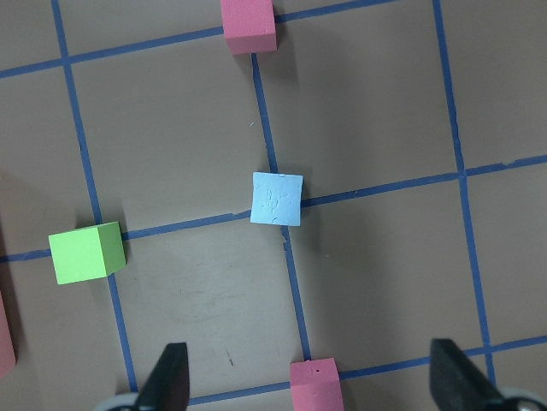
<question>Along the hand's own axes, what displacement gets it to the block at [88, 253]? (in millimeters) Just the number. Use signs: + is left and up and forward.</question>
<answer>(+237, -32, +307)</answer>
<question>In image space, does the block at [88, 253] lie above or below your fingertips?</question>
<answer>above</answer>
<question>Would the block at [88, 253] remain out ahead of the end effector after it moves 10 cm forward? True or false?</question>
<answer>true</answer>
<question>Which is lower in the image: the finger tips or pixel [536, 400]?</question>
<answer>pixel [536, 400]</answer>
